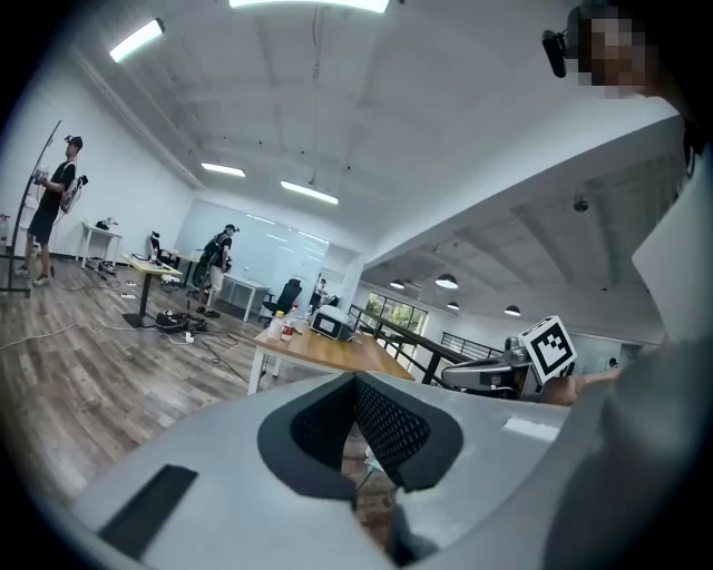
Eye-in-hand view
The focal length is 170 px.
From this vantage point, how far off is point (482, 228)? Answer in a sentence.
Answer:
The distance between the lens and point (482, 228) is 3304 mm.
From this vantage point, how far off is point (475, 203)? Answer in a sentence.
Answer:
The distance between the lens and point (475, 203) is 1142 mm.
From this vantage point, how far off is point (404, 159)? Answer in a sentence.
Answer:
The distance between the lens and point (404, 159) is 2609 mm.
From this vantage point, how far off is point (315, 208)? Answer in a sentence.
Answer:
The distance between the lens and point (315, 208) is 4346 mm.
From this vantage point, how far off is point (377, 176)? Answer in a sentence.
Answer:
The distance between the lens and point (377, 176) is 3288 mm.
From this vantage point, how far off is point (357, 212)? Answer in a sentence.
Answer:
The distance between the lens and point (357, 212) is 4522 mm.
